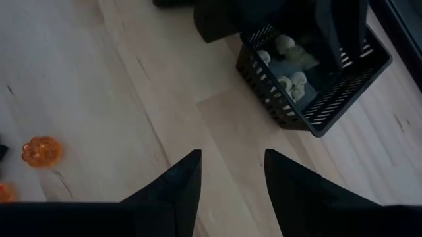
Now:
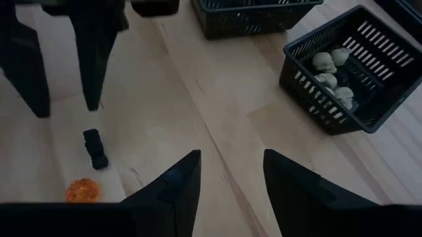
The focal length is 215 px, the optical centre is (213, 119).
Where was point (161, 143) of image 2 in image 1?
[93, 139]
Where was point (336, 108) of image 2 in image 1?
[290, 107]
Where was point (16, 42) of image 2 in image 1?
out of view
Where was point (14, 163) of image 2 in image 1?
out of view
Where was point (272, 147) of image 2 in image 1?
[222, 141]
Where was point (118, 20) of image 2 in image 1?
moved
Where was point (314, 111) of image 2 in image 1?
[269, 103]
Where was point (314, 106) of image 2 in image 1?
[269, 99]
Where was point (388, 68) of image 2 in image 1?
[348, 57]
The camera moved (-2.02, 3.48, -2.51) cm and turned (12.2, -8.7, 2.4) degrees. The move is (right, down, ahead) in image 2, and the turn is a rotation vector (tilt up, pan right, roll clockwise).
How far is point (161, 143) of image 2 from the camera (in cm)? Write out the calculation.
Match in image 1: (93, 139)
Lens distortion: small
With the camera's turn undone = (93, 139) rotated by (-12.2, 8.7, -2.4) degrees = (130, 188)
Parallax in y = 188 - 143 = 45 px
Pixels from centre = 188 - 119 = 69 px
Depth = (focal length * move down - pixels from centre * move ahead) / parallax = (215 * 3.48 - 69 * (-2.51)) / 45 = (748.2 - (-173.19)) / 45 = 921.39 / 45 = 20.5 cm
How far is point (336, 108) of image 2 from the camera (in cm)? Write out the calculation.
Match in image 1: (290, 107)
Lens distortion: small
With the camera's turn undone = (290, 107) rotated by (-12.2, 8.7, -2.4) degrees = (331, 150)
Parallax in y = 150 - 108 = 42 px
Pixels from centre = 150 - 119 = 31 px
Depth = (focal length * move down - pixels from centre * move ahead) / parallax = (215 * 3.48 - 31 * (-2.51)) / 42 = (748.2 - (-77.81)) / 42 = 826.01 / 42 = 19.7 cm
